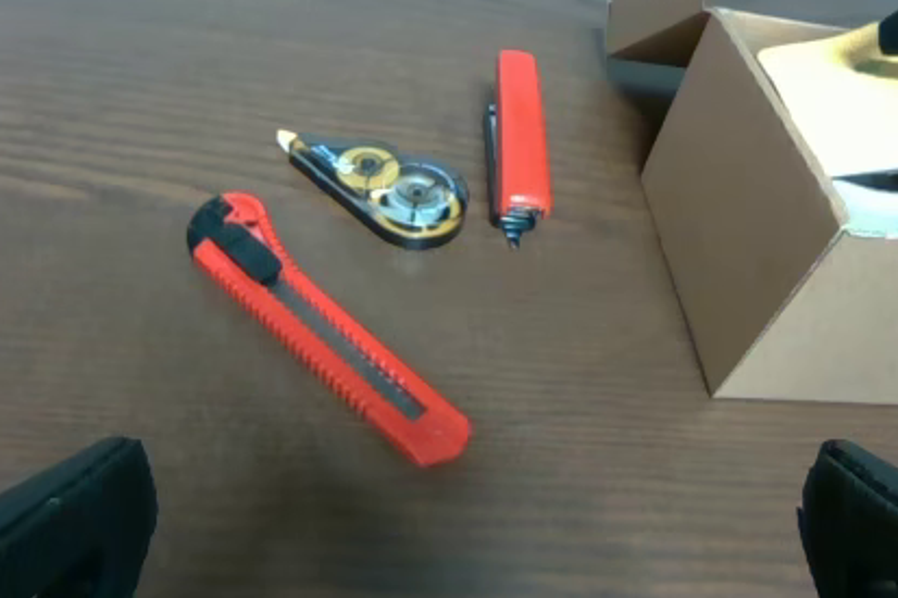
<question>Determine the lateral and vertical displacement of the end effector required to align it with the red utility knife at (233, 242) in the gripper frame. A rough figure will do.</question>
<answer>Left 9 centimeters / down 5 centimeters</answer>
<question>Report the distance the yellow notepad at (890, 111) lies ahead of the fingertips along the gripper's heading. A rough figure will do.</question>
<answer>About 19 centimeters</answer>
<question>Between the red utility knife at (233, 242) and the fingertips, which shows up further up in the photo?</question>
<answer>The red utility knife at (233, 242)</answer>
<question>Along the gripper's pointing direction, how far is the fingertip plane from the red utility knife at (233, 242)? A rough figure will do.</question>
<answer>About 18 centimeters</answer>
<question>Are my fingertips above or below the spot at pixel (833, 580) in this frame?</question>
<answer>Above</answer>
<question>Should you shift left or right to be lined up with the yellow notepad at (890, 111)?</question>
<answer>Right</answer>
